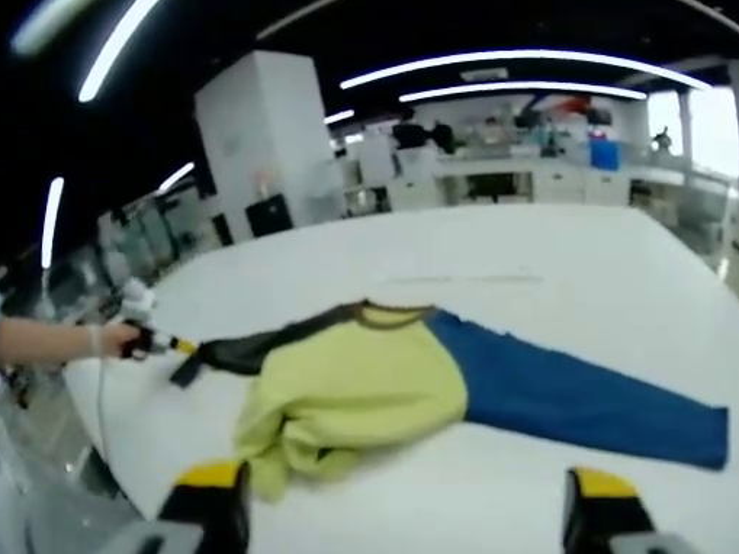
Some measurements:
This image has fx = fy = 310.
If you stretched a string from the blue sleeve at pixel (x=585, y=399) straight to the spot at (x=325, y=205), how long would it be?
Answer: 10.4ft
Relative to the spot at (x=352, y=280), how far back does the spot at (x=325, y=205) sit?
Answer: 8.3ft
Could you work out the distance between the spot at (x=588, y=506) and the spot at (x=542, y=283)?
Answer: 1.6ft
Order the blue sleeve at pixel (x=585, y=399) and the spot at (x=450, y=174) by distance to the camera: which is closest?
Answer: the blue sleeve at pixel (x=585, y=399)
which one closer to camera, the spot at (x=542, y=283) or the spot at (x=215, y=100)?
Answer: the spot at (x=542, y=283)
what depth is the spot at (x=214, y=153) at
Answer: 9.4ft
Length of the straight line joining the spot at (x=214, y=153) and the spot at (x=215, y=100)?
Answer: 2.0ft
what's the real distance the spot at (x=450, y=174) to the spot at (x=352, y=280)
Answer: 6.7ft
